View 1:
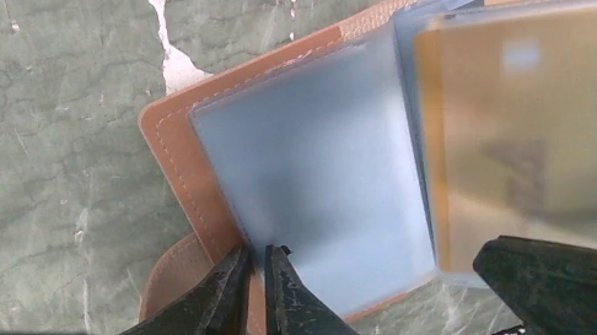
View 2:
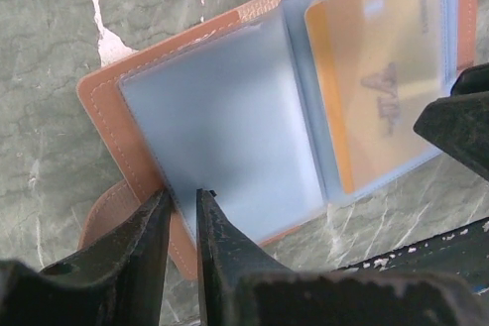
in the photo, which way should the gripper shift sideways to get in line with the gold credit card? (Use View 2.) right
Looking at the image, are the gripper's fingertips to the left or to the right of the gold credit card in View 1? left
